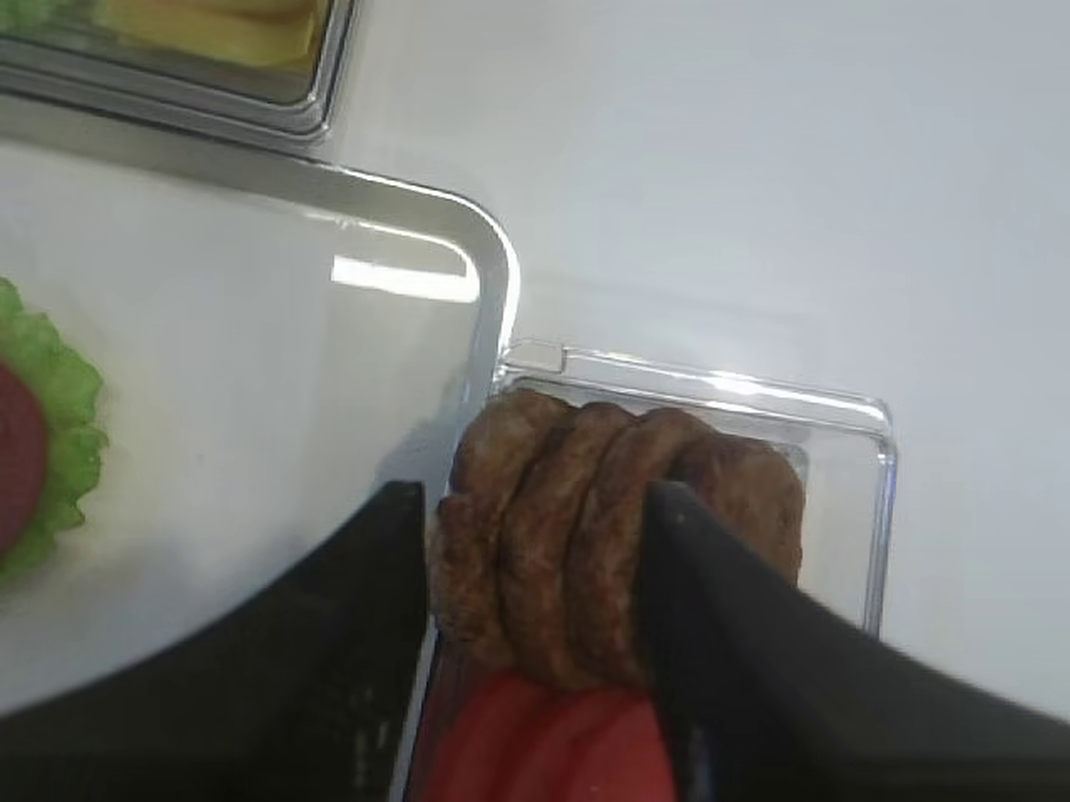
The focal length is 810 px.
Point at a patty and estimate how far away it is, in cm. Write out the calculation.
Location: (544, 510)
Edges: (539, 679), (575, 412)
Size in the image = sqrt((575 - 539)^2 + (679 - 412)^2) = 269 px
True size: about 8.0 cm
Depth = focal length * true size / size in the image = 810 * 8.0 / 269 = 24.1 cm
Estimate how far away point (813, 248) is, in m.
0.323
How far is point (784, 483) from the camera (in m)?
0.279
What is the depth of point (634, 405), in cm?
26.6
